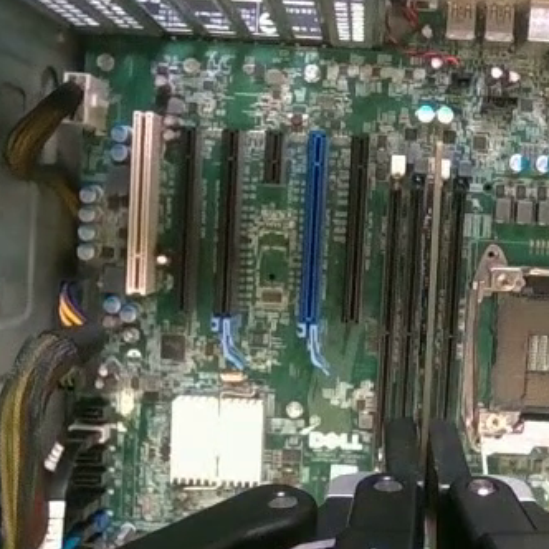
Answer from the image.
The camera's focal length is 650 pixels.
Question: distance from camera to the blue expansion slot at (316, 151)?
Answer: 0.308m.

